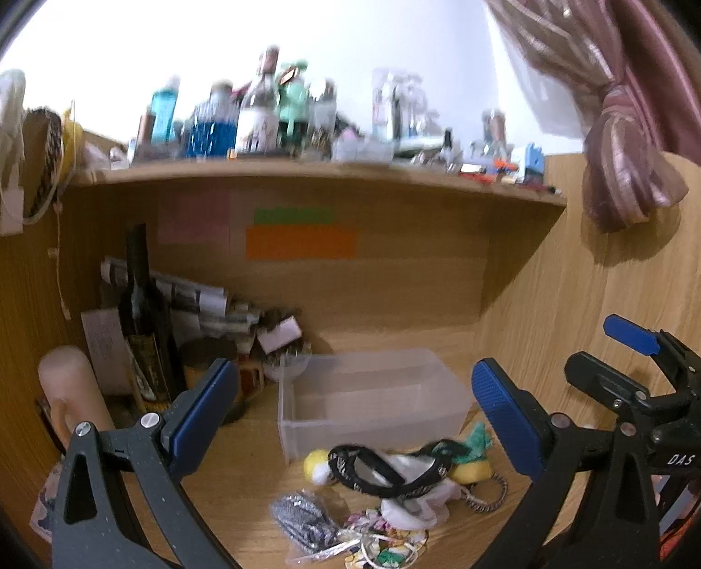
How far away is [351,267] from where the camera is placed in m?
0.535

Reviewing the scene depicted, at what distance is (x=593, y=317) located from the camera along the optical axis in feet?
1.064

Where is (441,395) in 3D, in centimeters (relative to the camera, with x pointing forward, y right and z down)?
(41.1, 14.5, 17.9)

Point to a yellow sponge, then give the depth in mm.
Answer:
(470, 472), 243 mm

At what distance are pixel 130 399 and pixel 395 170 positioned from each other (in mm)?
535

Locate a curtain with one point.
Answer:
(625,135)

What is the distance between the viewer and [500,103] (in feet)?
1.736

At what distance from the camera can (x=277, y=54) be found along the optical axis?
0.867 ft

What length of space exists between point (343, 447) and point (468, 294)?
0.481 metres

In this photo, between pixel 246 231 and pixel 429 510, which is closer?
pixel 429 510

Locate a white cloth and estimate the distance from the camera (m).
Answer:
[416, 502], 0.202 m

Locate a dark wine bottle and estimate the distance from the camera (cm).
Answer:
(143, 323), 26.0 cm

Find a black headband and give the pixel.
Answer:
(383,466)

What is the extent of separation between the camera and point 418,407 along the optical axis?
422 mm

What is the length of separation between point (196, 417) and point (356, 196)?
0.481 m

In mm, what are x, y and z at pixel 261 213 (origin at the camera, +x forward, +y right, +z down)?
(470, -157, -126)

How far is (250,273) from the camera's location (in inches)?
19.39

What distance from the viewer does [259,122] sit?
26.9cm

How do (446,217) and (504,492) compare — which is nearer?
(504,492)

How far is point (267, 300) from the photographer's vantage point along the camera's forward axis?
51.2 cm

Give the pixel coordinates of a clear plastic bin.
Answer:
[374,397]

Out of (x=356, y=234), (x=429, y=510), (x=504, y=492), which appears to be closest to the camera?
(x=429, y=510)

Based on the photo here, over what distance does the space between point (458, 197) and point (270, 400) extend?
1.761ft
